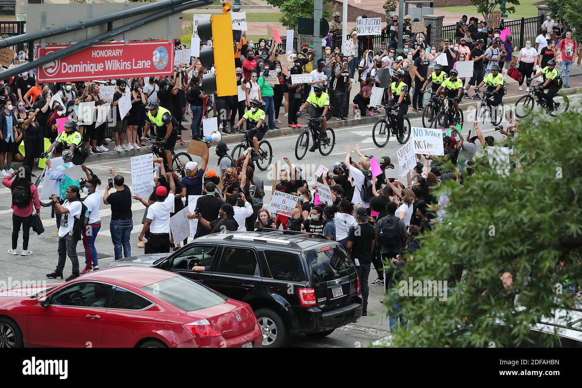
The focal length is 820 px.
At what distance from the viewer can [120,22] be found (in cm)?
984

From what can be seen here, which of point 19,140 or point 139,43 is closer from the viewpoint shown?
point 139,43

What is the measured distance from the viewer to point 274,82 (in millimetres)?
24953

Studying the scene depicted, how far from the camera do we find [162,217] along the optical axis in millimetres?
13859

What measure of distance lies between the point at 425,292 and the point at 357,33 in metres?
25.8

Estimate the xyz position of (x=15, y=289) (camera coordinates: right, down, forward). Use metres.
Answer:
(-3.66, 1.27, 10.91)

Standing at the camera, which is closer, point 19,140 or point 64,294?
point 64,294

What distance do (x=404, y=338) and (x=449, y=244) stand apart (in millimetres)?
760

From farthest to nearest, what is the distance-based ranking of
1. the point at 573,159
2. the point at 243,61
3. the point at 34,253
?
the point at 243,61 → the point at 34,253 → the point at 573,159

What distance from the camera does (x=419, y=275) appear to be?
603 cm

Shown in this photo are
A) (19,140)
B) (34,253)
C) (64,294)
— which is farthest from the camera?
(19,140)

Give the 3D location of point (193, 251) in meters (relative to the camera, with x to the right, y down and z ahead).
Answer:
(-1.37, 0.80, 11.51)

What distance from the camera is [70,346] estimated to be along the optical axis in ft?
32.0

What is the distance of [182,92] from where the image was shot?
77.0 feet

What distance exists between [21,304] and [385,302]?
571 centimetres

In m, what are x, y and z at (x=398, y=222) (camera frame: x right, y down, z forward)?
(1.63, 0.43, 12.39)

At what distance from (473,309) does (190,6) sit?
5.66 metres

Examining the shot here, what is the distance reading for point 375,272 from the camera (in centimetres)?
1486

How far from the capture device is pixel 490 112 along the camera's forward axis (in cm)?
2509

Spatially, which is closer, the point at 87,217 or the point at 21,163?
the point at 87,217

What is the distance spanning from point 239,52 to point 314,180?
10370mm

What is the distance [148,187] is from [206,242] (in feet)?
14.4

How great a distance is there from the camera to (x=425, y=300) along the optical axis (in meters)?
6.00
